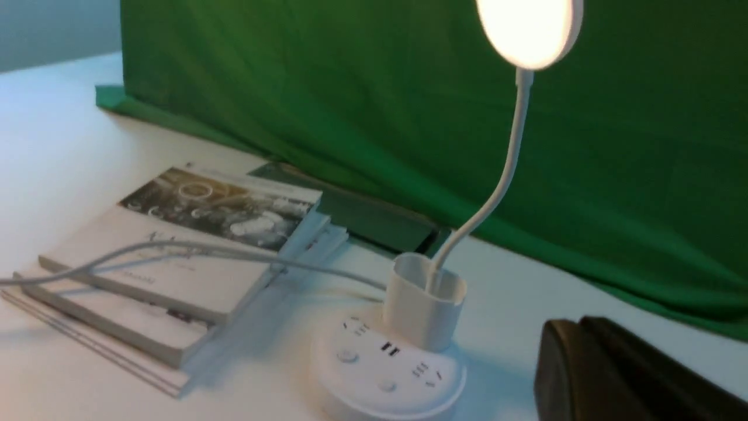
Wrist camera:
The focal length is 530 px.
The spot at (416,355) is 4 cm above the table.
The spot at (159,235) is 5 cm above the table.
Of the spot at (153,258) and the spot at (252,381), the spot at (153,258) is higher.
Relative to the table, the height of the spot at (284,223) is 5 cm.
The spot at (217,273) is 4 cm above the table.
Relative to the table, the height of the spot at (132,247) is 5 cm.
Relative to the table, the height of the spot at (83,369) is 0 cm.
